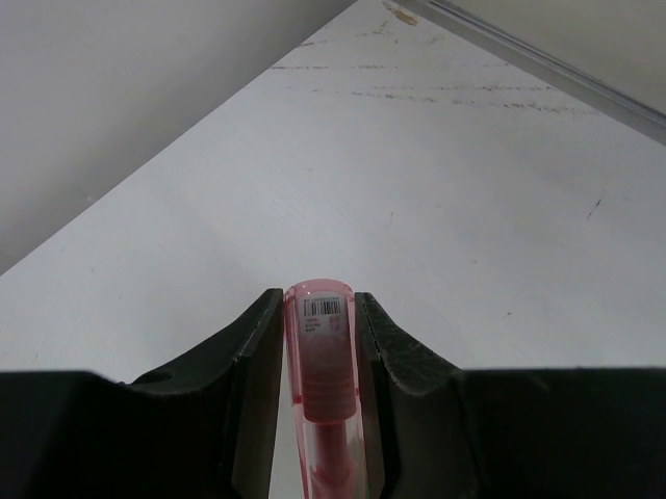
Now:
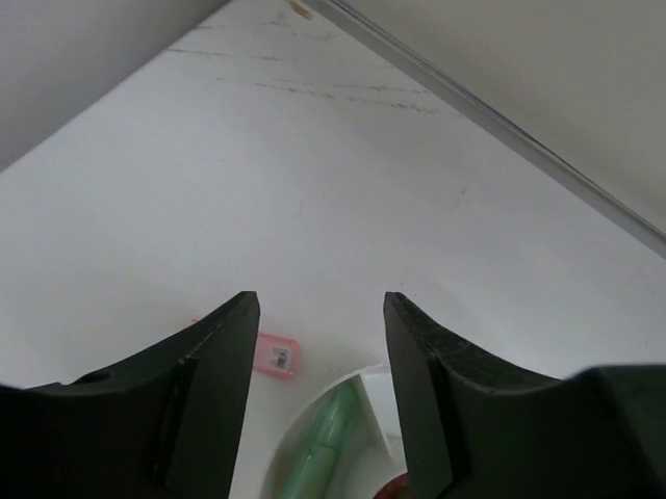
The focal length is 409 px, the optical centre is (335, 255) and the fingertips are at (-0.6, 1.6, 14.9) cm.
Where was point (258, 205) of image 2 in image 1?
[344, 216]
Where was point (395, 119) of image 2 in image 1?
[510, 121]
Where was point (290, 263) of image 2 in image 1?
[374, 280]
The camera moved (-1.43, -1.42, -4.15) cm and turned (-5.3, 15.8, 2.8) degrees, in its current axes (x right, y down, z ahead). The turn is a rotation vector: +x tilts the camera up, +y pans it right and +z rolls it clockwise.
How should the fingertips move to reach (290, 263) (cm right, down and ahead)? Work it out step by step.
Match in image 1: (374, 280)
Lens distortion: small
With the camera's turn undone = (374, 280) rotated by (5.3, -15.8, -2.8) degrees = (261, 243)
Shift in x = 261 - 290 = -29 px
Pixels from centre = 261 - 335 = -74 px
Depth = (focal length * move right - pixels from centre * move ahead) / shift = (409 * (-1.43) - (-74) * (-4.15)) / (-29) = (-584.87 - 307.1) / (-29) = -891.97 / (-29) = 30.8 cm
Right of the camera = (x - centre x) * depth / focal length = (290 - 335) * 30.8 / 409 = -3.4 cm
Down from the camera = (y - centre y) * depth / focal length = (263 - 255) * 30.8 / 409 = 0.6 cm
From the fingertips = (right, down, depth) - fingertips = (-3.4, 0.6, 30.8) - (-0.6, 1.6, 14.9) = (-2.8, -1.0, 15.9) cm
Between the fingers? no
